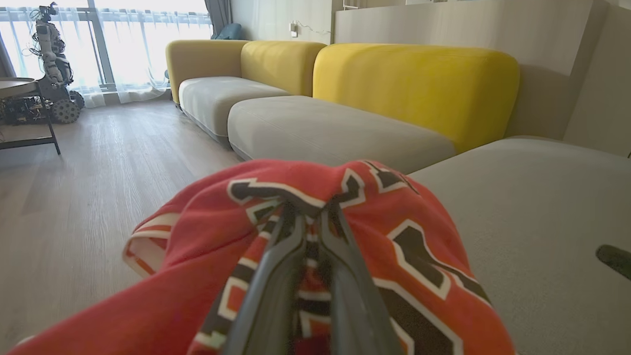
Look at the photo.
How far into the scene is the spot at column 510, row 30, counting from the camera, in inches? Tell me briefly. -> 45.3 inches or so.
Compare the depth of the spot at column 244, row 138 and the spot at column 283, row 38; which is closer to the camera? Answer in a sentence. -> The spot at column 244, row 138 is closer to the camera.
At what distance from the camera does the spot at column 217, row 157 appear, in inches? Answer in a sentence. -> The camera is 68.3 inches from the spot at column 217, row 157.
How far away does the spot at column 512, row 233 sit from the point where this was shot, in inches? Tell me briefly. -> Looks like 19.7 inches.
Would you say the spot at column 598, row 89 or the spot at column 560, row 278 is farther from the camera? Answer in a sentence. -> The spot at column 598, row 89 is the more distant one.
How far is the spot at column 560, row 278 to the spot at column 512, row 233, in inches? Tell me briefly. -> Estimated: 4.0 inches.
